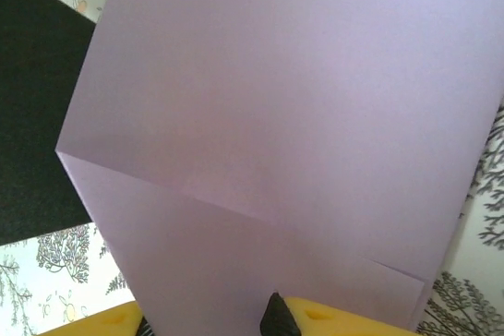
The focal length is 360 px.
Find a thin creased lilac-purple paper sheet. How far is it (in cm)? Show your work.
Location: (279, 120)
Opposite edges: (71, 177), (471, 177)
Apparent span = 471 − 71 = 400 px
Real span ≈ 9.1 cm
Distance = focal length × real span / apparent span = 360 × 9.1 / 400 = 8.2 cm
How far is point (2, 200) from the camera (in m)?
0.07
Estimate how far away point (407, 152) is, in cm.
8.7
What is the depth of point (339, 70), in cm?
8.6
